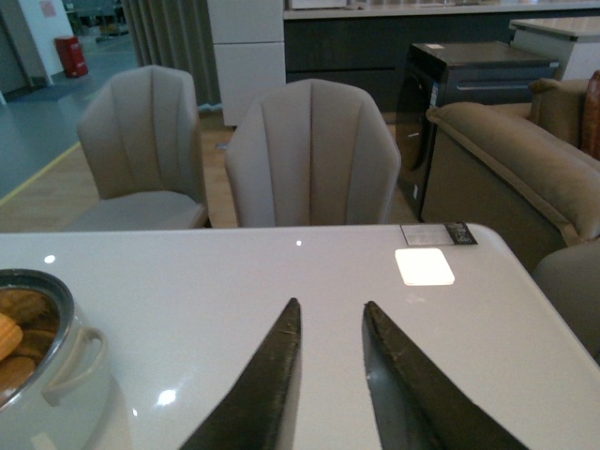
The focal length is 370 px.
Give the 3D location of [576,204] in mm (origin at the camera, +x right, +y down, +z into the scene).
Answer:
(702, -63, 941)

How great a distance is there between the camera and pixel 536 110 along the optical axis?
58.86 inches

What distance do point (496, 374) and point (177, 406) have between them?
1.354 ft

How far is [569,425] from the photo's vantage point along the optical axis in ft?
1.429

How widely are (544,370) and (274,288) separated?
407 millimetres

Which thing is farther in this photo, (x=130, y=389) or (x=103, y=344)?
(x=130, y=389)

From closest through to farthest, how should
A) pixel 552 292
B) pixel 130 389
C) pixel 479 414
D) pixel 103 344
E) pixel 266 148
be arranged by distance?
pixel 479 414 → pixel 103 344 → pixel 130 389 → pixel 552 292 → pixel 266 148

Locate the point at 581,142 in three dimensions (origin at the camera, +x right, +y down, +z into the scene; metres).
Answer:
(1.042, -0.321, 1.369)

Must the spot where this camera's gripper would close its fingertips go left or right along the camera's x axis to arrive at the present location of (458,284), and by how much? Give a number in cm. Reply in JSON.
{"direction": "right", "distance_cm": 26.3}

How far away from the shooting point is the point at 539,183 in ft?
3.460

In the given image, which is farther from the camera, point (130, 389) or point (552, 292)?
point (552, 292)

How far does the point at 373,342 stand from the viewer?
0.282ft

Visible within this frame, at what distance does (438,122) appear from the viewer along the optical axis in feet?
5.515

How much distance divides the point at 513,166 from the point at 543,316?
2.438 ft

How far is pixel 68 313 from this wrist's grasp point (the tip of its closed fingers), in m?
0.382

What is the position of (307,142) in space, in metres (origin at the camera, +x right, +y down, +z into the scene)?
(0.021, -0.243, 1.049)

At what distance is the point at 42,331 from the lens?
0.461 metres

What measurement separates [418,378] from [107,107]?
1498 millimetres

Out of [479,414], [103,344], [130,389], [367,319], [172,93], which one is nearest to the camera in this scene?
[479,414]

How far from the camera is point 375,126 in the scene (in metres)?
1.007

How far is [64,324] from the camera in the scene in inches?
14.63

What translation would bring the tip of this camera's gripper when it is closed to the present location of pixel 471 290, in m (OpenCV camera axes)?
(0.279, 0.079, 0.524)

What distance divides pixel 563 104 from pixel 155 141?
1536mm

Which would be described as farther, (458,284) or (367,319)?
(458,284)

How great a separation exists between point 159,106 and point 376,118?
2.482 feet

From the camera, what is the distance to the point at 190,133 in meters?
1.305

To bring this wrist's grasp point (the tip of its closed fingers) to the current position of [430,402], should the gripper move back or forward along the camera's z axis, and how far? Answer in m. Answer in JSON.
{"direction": "back", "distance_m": 0.036}
